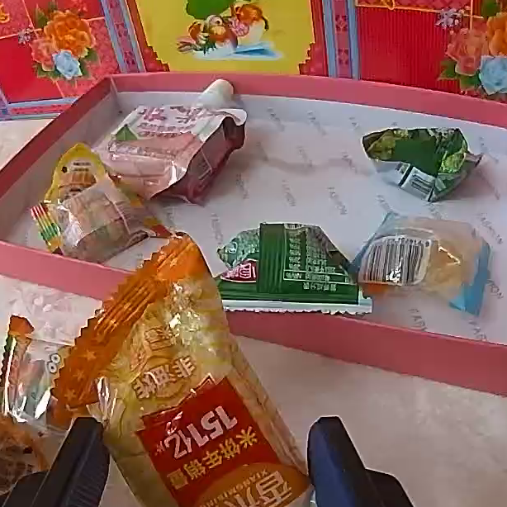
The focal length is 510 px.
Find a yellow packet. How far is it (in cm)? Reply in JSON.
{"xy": [198, 438], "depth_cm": 10.9}
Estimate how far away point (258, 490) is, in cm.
10.5
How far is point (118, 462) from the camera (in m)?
0.113
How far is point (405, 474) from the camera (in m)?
0.155
